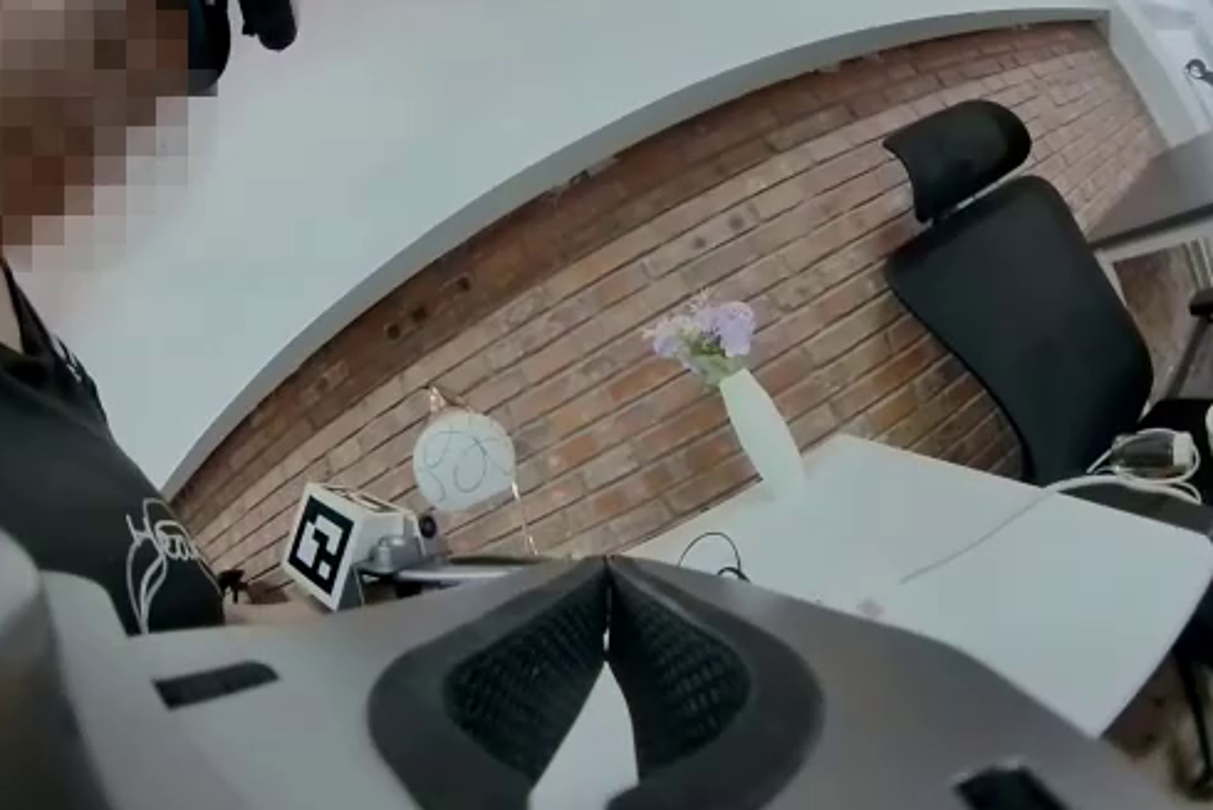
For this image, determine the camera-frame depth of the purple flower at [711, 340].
It's about 52.1 cm away.

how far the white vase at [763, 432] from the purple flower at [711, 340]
About 15.8 cm, straight-line.

